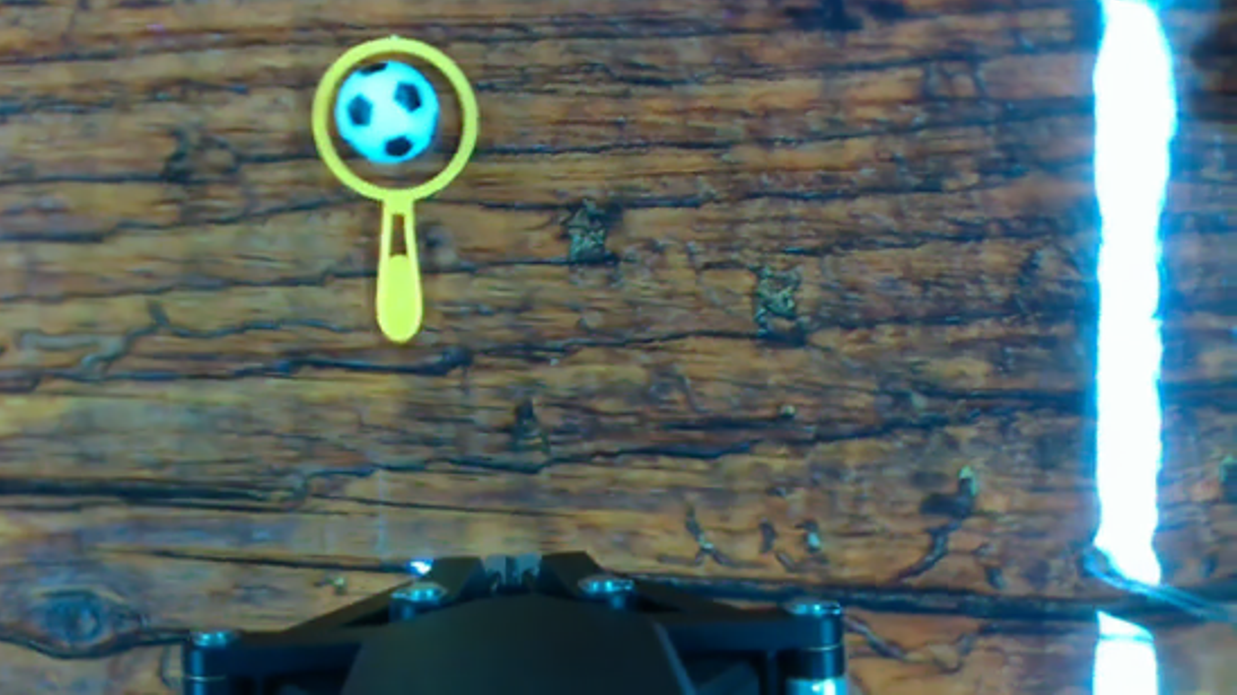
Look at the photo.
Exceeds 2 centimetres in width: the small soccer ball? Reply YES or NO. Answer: YES
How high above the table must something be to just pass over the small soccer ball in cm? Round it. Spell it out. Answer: three centimetres
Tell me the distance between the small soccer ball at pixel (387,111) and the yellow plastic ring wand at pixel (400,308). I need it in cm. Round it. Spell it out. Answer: eight centimetres
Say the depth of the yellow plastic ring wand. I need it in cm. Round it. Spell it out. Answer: thirty-eight centimetres
